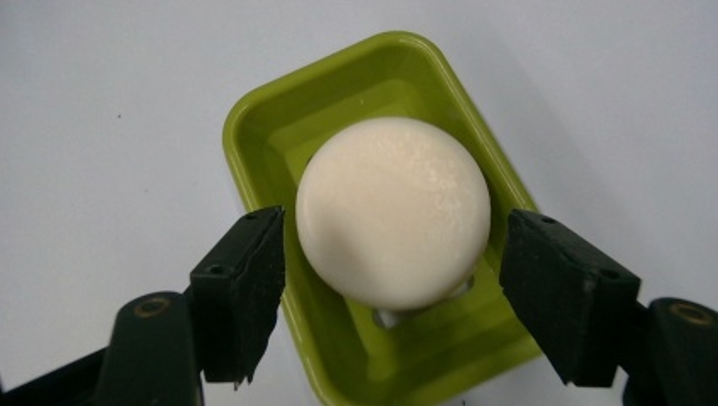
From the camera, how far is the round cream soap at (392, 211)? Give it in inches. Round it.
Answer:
4 inches.
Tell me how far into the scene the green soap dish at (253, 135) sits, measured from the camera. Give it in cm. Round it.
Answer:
15 centimetres.
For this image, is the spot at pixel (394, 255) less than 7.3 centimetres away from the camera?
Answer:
No.
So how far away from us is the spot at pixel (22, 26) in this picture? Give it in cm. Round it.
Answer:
22 centimetres.
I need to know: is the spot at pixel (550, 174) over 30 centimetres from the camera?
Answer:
No.
